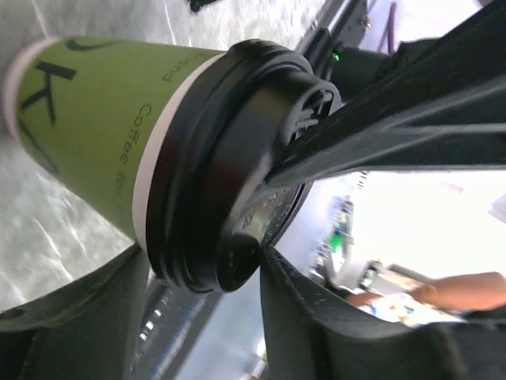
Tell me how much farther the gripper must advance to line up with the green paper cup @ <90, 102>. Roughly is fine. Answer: 2 centimeters.
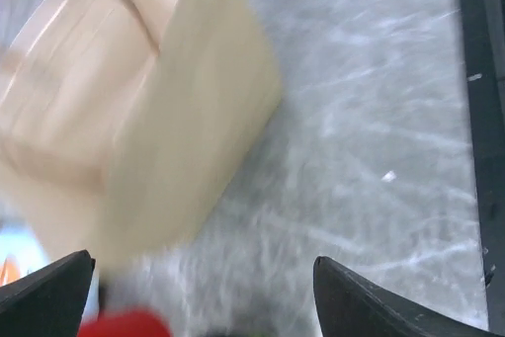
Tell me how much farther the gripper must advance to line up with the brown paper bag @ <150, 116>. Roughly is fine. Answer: 12 centimeters.
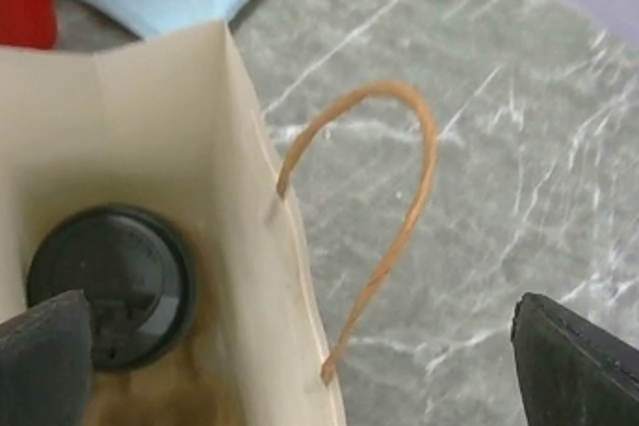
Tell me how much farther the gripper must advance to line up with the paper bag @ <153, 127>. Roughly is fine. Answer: 18 centimeters.
